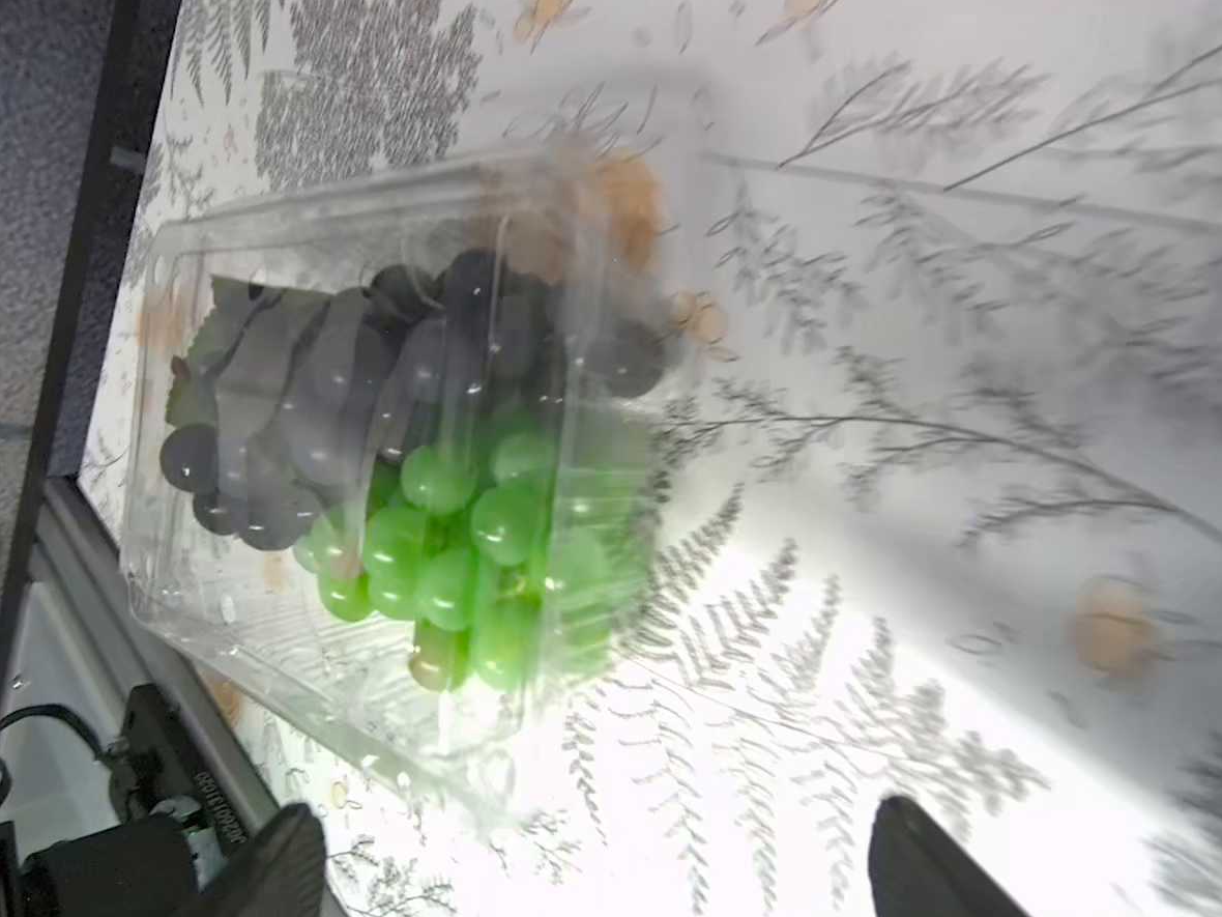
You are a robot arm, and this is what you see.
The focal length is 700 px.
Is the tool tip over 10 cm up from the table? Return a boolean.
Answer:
false
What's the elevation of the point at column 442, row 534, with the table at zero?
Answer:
4.7 cm
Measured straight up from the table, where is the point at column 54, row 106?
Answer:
3.1 cm
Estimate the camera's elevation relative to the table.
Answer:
16.2 cm
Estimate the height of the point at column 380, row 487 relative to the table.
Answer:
5.3 cm
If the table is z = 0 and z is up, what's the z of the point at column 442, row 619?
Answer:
4.7 cm
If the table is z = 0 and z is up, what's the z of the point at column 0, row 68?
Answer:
5.8 cm
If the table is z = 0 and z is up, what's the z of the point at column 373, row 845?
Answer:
0.0 cm
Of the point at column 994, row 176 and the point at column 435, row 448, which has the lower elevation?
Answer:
the point at column 994, row 176
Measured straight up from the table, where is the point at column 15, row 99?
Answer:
4.9 cm
